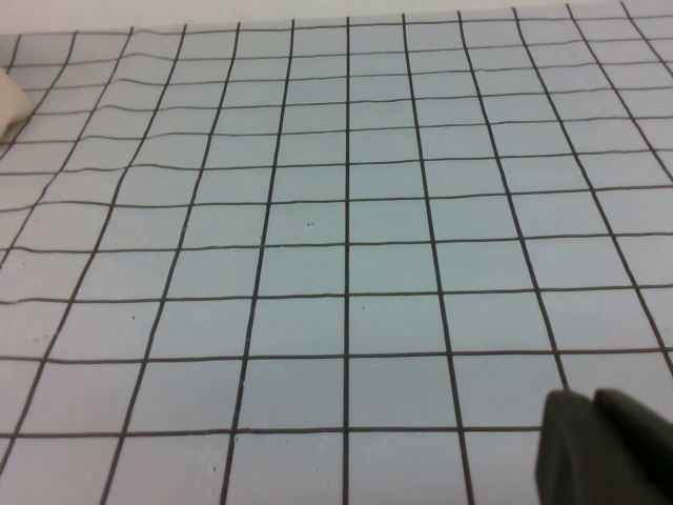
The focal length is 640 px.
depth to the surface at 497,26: 0.700 metres.
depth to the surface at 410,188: 0.501 metres.
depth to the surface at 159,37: 0.717 metres.
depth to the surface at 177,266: 0.447 metres.
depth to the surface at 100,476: 0.335 metres.
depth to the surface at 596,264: 0.431 metres.
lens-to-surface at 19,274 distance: 0.449 metres.
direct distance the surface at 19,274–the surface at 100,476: 0.182 metres.
